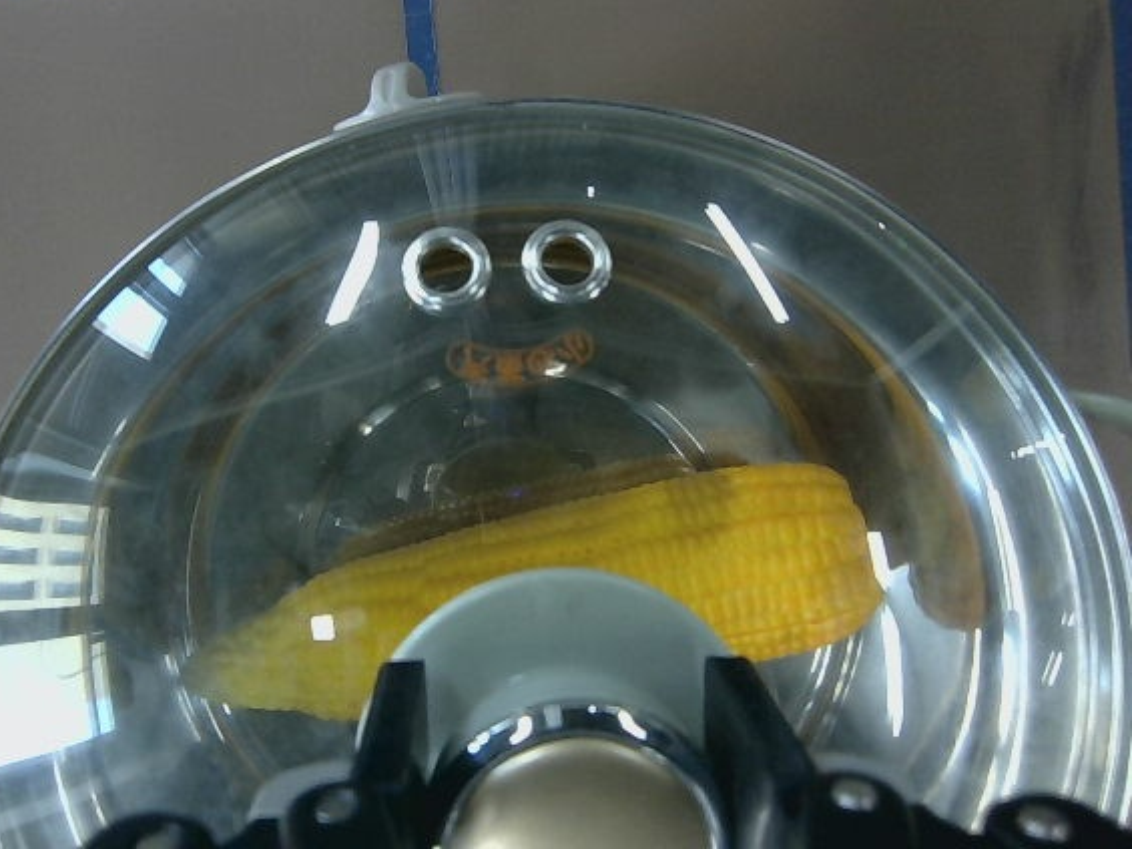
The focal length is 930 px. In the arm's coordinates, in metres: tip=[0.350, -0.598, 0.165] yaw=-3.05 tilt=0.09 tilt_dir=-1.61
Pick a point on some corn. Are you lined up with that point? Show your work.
Corn: at (649, 546)
Where the gripper would land: (564, 709)
Gap right in the picture ≈ 0.026 m
Gap up in the picture ≈ 0.015 m
Picture right, in the arm's axes = (cos(yaw), sin(yaw)) = (cos(-3.05), sin(-3.05)) = (-0.996, -0.091)
Picture up, in the arm's axes = (-sin(yaw), cos(yaw)) = (0.091, -0.996)
Move = gap right × picture right + gap up × picture up = 0.026 × (-0.996, -0.091) + 0.015 × (0.091, -0.996) = (-0.025, -0.017) m
Goal = tip + move = (0.350, -0.598) + (-0.025, -0.017) = (0.325, -0.615) m
Distance to move = √((-0.025)² + (-0.017)²) = 0.030 m
Lined up (within 0.02 m)? 0.030 ≥ 0.02, so no
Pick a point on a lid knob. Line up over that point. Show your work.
Lid knob: at (558, 805)
Where the gripper would land: (564, 709)
Gap right in the picture ≈ -0.004 m
Gap up in the picture ≈ -0.001 m
Picture right, in the arm's axes = (cos(yaw), sin(yaw)) = (cos(-3.05), sin(-3.05)) = (-0.996, -0.091)
Picture up, in the arm's axes = (-sin(yaw), cos(yaw)) = (0.091, -0.996)
Move = gap right × picture right + gap up × picture up = -0.004 × (-0.996, -0.091) + (-0.001) × (0.091, -0.996) = (0.004, 0.001) m
Goal = tip + move = (0.350, -0.598) + (0.004, 0.001) = (0.354, -0.597) m
Distance to move = √(0.004² + 0.001²) = 0.004 m
Lined up before moving (within 0.02 m)? 0.004 < 0.02, so yes
